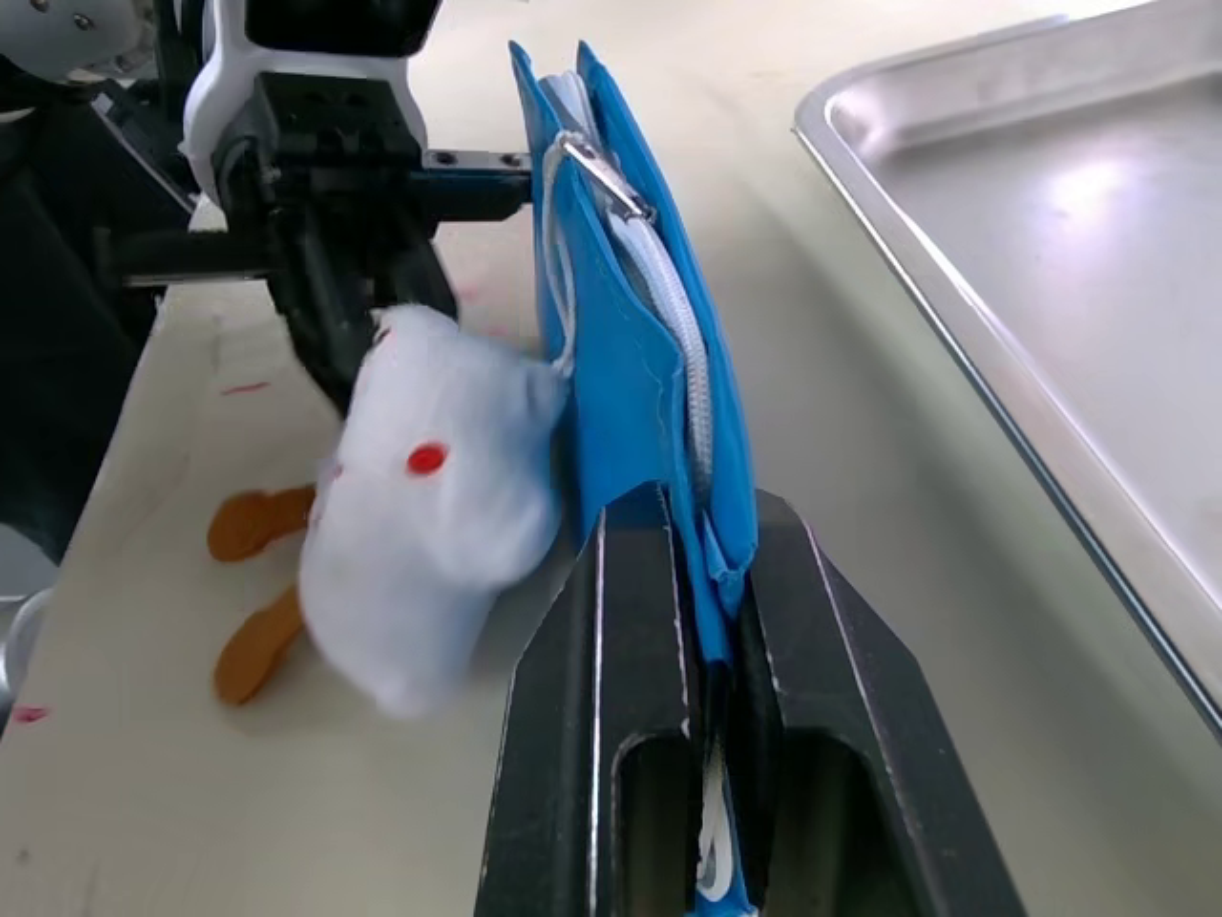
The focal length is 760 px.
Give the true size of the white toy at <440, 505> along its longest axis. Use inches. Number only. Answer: 2.9
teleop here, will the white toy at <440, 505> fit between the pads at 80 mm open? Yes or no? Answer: yes
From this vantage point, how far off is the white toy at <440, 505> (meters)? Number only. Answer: 0.141
